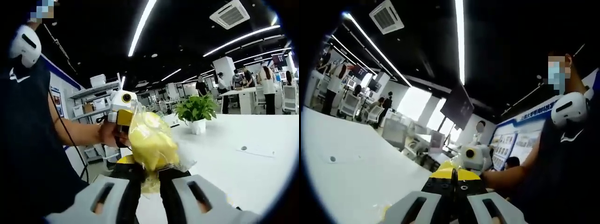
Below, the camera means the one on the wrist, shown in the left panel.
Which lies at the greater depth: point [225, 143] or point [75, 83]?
point [75, 83]
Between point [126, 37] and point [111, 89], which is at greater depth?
point [111, 89]
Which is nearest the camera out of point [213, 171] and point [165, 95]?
point [213, 171]
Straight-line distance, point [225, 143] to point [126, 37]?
2.87 m
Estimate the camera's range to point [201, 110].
0.67 m
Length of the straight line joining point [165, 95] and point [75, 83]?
4.88 m
